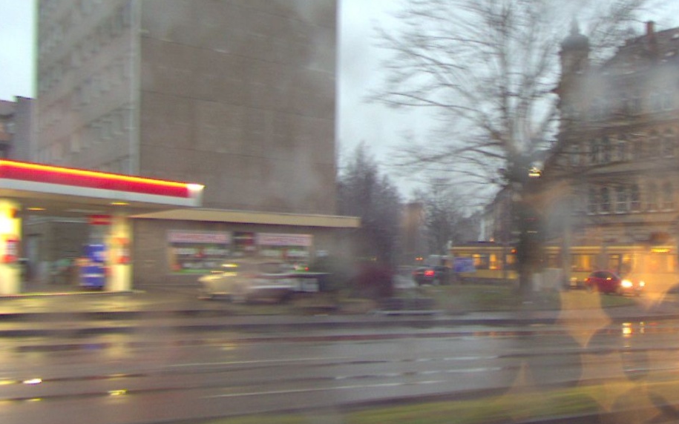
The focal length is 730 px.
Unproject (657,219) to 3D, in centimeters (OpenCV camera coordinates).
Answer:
(2606, 56, 5818)

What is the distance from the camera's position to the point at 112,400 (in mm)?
27218

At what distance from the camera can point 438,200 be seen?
34772 mm

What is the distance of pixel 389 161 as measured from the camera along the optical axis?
3232cm

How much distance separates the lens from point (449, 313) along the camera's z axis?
77.7 feet

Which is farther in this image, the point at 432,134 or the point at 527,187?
the point at 432,134

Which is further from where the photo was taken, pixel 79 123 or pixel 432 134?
pixel 79 123

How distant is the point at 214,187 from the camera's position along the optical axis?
4214cm

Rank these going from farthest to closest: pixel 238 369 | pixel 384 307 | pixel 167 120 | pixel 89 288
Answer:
pixel 167 120 → pixel 89 288 → pixel 384 307 → pixel 238 369

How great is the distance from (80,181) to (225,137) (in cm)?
1654

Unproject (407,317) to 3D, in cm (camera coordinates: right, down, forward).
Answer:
(203, 305, 2164)

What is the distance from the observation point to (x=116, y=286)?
102ft

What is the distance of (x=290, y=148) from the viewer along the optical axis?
44846 mm

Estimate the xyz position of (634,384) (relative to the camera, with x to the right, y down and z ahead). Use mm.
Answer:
(2922, 1637, 6968)

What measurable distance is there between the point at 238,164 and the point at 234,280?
18.7m

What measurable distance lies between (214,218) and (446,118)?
14909 millimetres

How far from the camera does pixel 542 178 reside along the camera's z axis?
29420mm

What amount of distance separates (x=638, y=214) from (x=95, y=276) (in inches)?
1786

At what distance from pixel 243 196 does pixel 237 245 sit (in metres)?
2.81

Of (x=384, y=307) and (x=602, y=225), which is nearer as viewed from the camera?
(x=384, y=307)

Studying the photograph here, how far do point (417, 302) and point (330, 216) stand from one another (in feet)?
75.2

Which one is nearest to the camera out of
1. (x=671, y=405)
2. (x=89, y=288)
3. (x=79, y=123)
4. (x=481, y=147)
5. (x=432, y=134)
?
(x=671, y=405)

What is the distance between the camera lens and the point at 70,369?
33.5 ft
